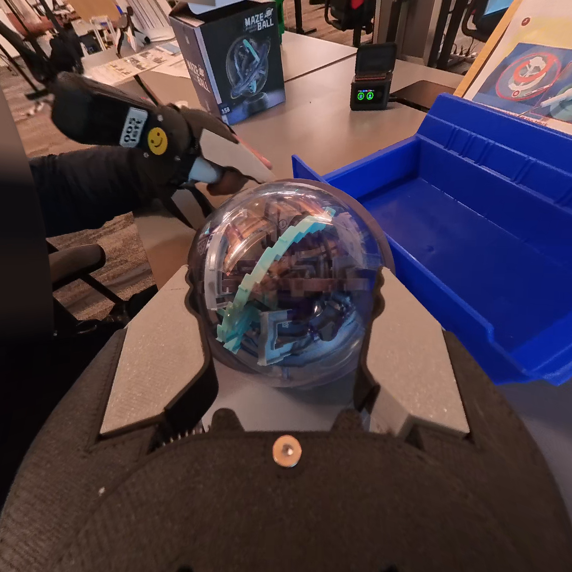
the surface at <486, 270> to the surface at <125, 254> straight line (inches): 69
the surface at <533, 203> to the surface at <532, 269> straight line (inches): 3
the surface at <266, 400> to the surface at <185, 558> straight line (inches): 8
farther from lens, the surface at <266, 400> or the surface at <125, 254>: surface at <125, 254>
